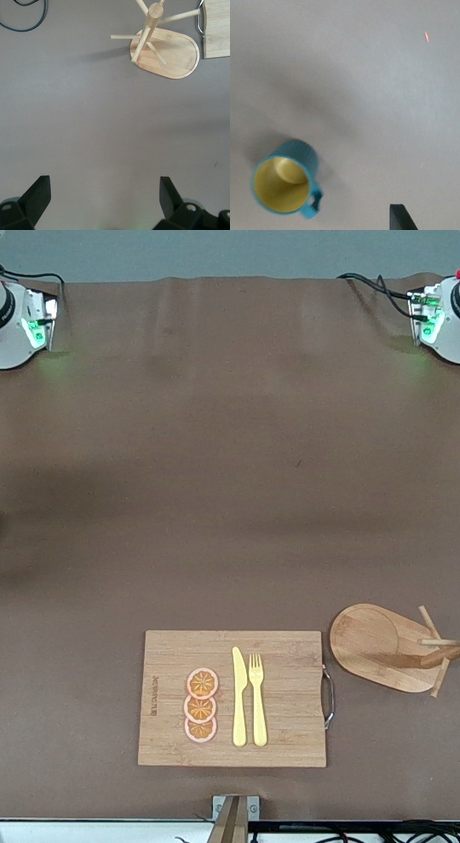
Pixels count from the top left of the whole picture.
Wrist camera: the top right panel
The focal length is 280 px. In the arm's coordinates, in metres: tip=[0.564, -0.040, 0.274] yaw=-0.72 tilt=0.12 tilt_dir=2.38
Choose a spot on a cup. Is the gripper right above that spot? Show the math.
Cup: at (283, 178)
Spot straight below the gripper: (339, 127)
Error right in the picture ≈ -0.089 m
Error up in the picture ≈ -0.083 m
Picture right, in the arm's axes = (cos(yaw), sin(yaw)) = (cos(-0.72), sin(-0.72)) = (0.752, -0.659)
Picture up, in the arm's axes = (-sin(yaw), cos(yaw)) = (0.659, 0.752)
Move = error right × picture right + error up × picture up = -0.089 × (0.752, -0.659) + (-0.083) × (0.659, 0.752) = (-0.122, -0.004) m
New position = tip + move = (0.564, -0.040) + (-0.122, -0.004) = (0.442, -0.044) m
Length of the move = √((-0.122)² + (-0.004)²) = 0.122 m
Lined up (within 0.02 m)? 0.122 ≥ 0.02, so no
